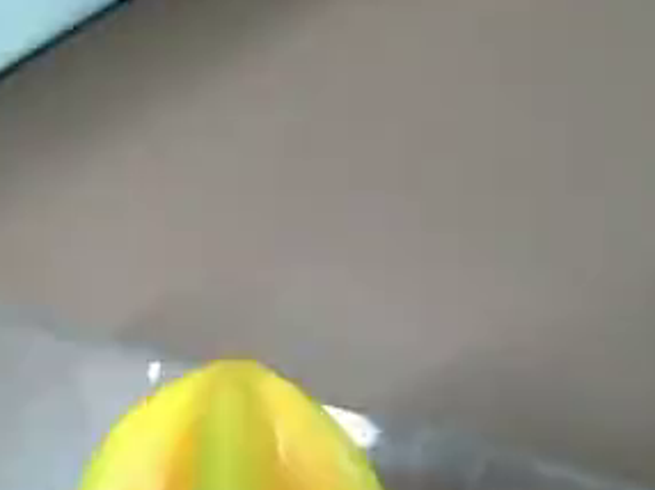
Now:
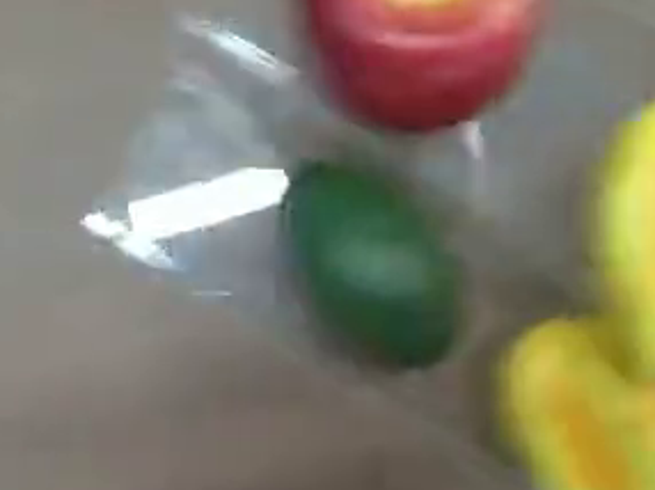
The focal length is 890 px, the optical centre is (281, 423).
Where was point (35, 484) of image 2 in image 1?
out of view
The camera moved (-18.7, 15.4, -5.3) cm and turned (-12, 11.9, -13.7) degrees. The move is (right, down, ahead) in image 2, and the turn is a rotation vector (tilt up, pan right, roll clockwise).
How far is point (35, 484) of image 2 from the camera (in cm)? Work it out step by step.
Match in image 1: out of view, so can't triangulate
Estimated depth ~ 43.5 cm
